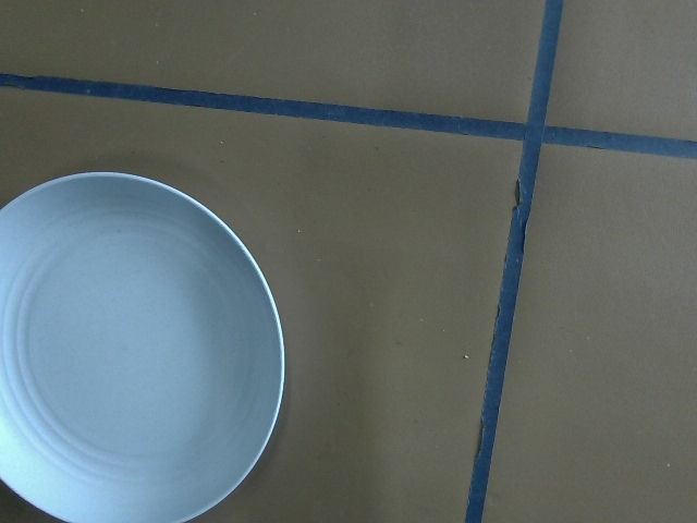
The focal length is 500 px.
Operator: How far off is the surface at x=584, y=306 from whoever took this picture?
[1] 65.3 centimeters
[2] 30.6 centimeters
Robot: 2
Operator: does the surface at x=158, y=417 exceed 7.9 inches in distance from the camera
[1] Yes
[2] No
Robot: 1
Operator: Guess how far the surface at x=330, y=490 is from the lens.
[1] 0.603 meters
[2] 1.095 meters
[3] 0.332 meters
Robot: 3
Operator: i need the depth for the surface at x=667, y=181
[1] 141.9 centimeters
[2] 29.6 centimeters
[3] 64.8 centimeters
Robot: 2
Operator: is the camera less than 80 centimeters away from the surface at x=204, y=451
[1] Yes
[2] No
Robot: 1
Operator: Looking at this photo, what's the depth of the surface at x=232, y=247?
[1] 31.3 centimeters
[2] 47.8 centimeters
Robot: 1
